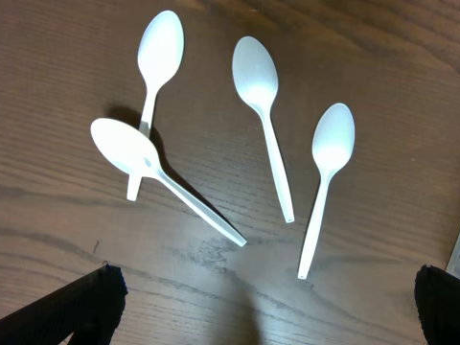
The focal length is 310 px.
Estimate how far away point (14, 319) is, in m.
0.061
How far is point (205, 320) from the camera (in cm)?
31.0
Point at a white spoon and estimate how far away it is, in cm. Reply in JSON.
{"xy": [255, 75], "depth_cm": 26.5}
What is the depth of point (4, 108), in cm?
27.2
